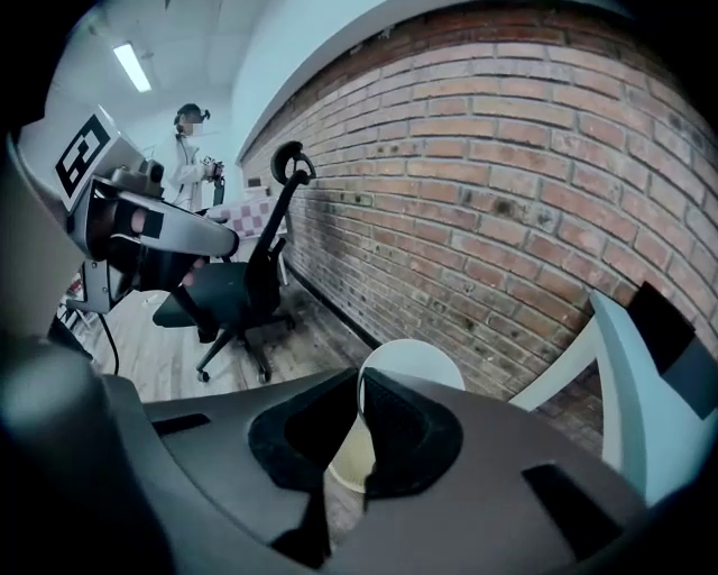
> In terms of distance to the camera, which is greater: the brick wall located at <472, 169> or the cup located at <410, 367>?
the brick wall
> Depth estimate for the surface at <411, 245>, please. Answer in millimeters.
536 mm
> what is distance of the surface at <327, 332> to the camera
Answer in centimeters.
105.0 cm
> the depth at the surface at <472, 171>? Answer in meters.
0.319 m
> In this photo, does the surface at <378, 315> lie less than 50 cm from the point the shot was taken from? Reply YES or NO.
NO
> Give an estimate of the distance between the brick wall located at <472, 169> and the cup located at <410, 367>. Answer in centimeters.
45.7 cm
